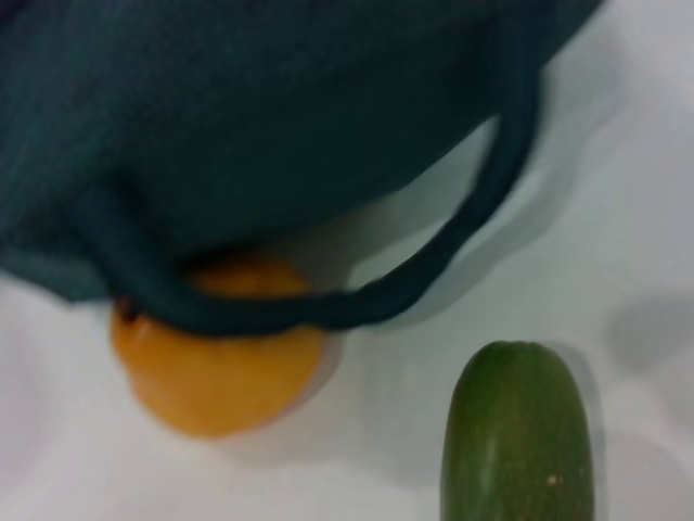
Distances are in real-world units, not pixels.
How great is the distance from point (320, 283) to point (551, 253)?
9.7 cm

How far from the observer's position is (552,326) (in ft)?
0.853

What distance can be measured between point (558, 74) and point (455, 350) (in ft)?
0.436

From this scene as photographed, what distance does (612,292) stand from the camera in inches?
10.21

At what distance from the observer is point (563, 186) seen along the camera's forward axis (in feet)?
0.909

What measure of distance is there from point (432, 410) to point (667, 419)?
8.5 centimetres

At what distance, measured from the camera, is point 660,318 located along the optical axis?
25.2cm

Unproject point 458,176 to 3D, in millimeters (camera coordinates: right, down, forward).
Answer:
(45, -37, 284)

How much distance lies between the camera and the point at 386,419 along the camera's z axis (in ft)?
0.867

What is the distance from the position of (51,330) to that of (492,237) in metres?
0.213

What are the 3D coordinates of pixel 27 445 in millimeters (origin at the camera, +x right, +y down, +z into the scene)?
(-148, 83, 300)

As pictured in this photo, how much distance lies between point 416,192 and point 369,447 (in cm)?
10.9

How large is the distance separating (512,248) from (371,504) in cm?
11.7

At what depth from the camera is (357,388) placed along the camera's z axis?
0.271 metres

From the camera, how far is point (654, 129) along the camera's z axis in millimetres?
277

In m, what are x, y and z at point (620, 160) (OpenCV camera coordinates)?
(0.111, -0.043, 0.276)

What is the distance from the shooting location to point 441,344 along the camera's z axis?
0.268m

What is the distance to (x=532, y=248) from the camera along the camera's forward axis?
0.271 m
